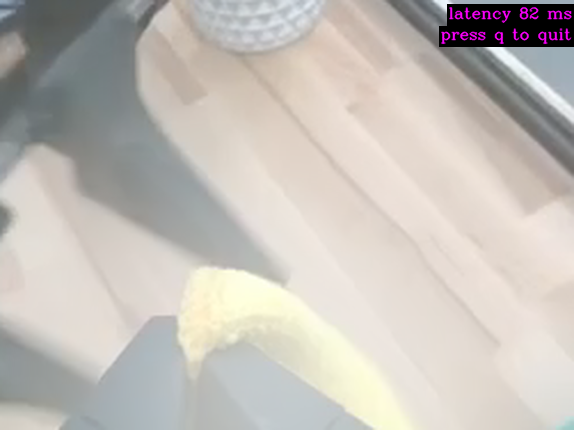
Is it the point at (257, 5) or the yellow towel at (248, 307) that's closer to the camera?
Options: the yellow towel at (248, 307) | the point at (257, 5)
the yellow towel at (248, 307)
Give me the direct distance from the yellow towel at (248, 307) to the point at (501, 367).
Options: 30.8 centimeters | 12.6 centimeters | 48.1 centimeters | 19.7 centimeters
48.1 centimeters
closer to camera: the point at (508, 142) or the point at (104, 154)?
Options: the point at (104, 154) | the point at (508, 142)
the point at (104, 154)
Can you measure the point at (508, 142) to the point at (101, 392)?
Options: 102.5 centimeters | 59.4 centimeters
59.4 centimeters
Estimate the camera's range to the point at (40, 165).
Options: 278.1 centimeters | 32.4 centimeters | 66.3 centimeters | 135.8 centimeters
66.3 centimeters
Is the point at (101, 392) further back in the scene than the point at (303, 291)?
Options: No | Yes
No
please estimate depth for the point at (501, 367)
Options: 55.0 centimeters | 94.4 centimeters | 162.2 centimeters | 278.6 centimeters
55.0 centimeters
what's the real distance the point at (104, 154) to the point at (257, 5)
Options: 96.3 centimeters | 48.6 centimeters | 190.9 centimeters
48.6 centimeters
